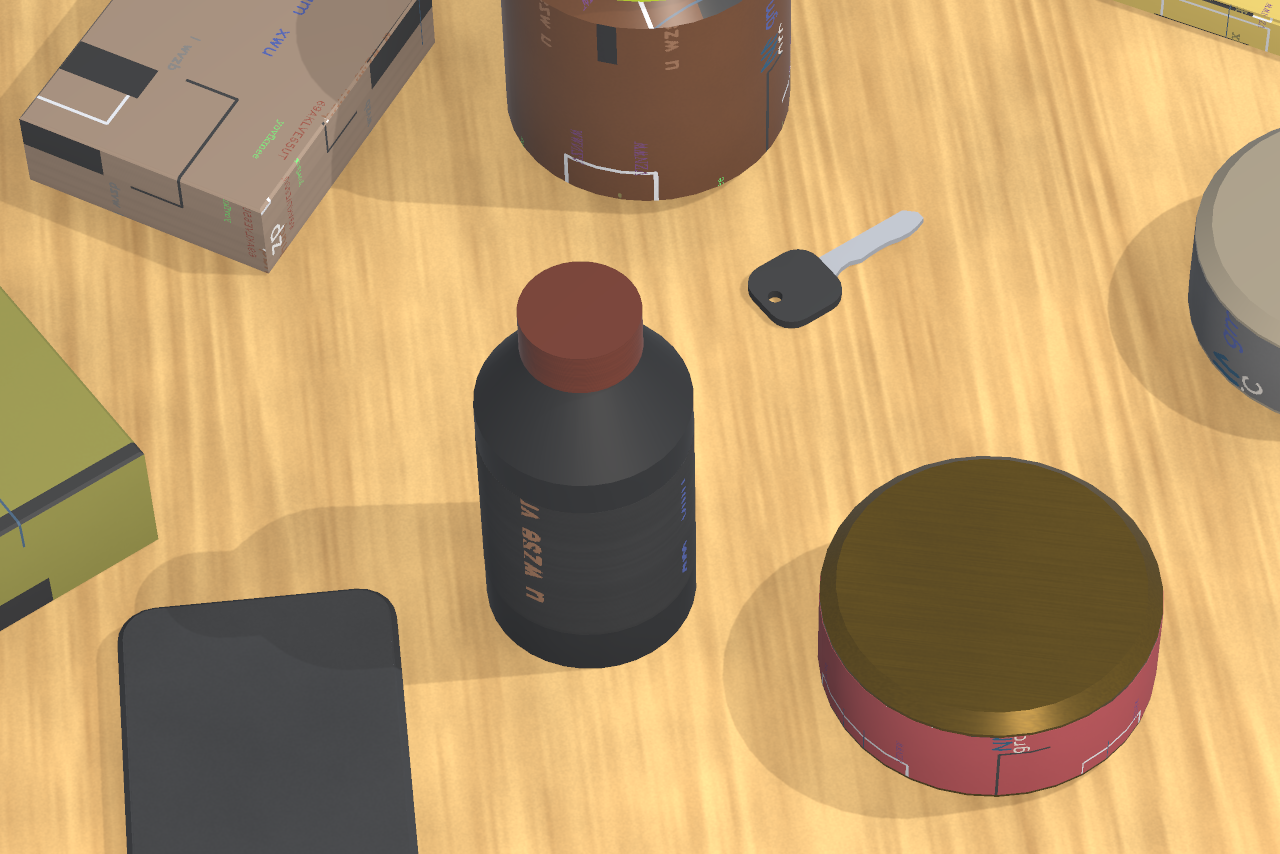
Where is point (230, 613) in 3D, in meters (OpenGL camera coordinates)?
(-0.104, -0.047, -1.214)

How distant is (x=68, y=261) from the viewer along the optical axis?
1296 mm

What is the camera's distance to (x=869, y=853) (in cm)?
117.7

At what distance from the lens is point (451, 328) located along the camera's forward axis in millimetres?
1280

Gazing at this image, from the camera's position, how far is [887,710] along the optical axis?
116.8 centimetres

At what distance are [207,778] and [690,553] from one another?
0.133 metres

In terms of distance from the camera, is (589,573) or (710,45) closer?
(589,573)

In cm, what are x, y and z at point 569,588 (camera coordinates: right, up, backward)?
(-1.7, -4.0, -118.5)

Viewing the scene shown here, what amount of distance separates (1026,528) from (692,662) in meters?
0.092

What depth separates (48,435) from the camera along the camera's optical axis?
3.977 feet

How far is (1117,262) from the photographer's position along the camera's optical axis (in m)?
1.289

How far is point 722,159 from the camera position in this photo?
4.241 ft

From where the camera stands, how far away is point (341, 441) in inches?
49.49

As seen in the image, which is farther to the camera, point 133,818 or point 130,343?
point 130,343

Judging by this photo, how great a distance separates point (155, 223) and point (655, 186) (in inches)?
5.35

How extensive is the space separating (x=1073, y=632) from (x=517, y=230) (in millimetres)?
215

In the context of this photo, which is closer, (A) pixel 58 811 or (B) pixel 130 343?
(A) pixel 58 811
